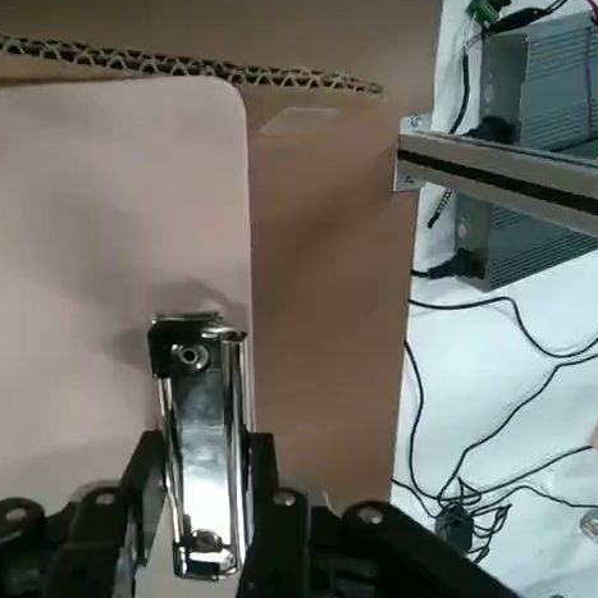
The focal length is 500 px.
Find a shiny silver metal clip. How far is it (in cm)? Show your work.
Pixel: (196, 351)
Edge pixels: (166, 448), (247, 444)
Span in the image = sqrt((247 - 166)^2 + (448 - 444)^2) = 81 px
Physical span: about 2.3 cm
Depth = focal length * physical span / span in the image = 500 * 2.3 / 81 = 14.2 cm
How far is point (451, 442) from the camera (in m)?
0.743
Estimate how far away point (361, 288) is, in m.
0.565
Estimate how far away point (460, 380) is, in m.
0.692
